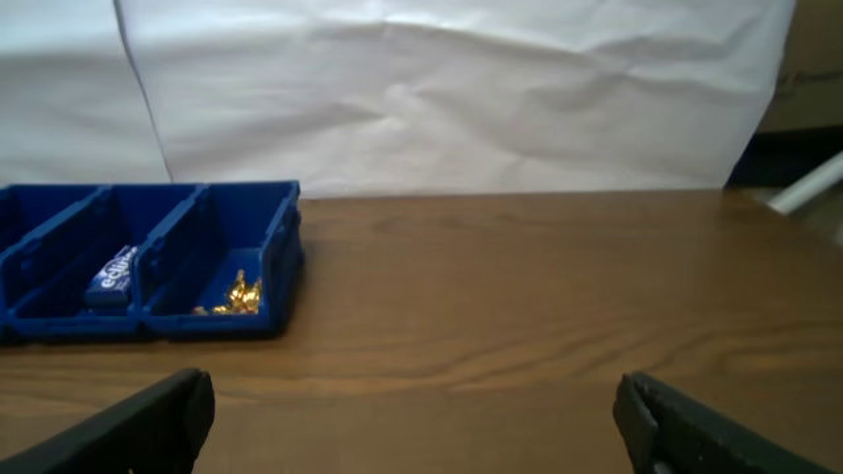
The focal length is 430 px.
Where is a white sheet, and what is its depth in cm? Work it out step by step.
Pixel: (435, 91)
Opposite edges: (149, 98), (771, 98)
Apparent span = 771 − 149 = 622 px
Actual span ≈ 81.6 cm
Distance = focal length × actual span / apparent span = 430 × 81.6 / 622 = 56.4 cm
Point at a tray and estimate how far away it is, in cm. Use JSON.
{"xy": [211, 323], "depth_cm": 33.8}
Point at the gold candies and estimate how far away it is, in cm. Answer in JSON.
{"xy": [236, 296], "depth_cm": 39.1}
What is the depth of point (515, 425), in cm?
29.1
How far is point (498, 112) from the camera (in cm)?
56.6
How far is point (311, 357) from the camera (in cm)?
34.6
